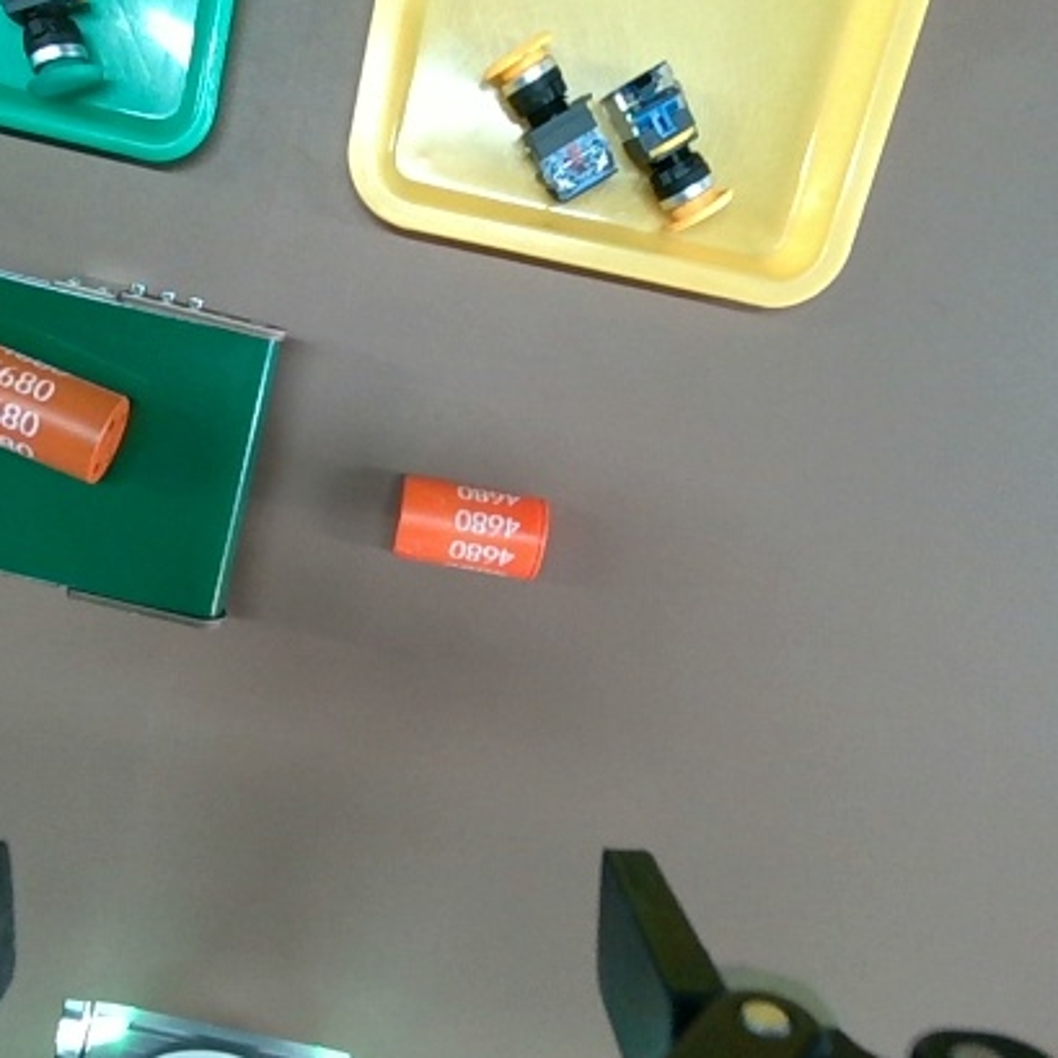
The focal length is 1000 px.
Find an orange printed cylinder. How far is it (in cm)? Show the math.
Location: (29, 410)
Edges: (12, 449), (47, 366)
Size in the image = √((47 - 12)² + (449 - 366)²) = 90 px
Actual size ≈ 4.4 cm
Depth = focal length × actual size / size in the image = 1000 × 4.4 / 90 = 48.9 cm
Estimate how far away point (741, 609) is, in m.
0.597
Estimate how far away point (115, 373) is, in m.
0.495
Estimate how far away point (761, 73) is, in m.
0.519
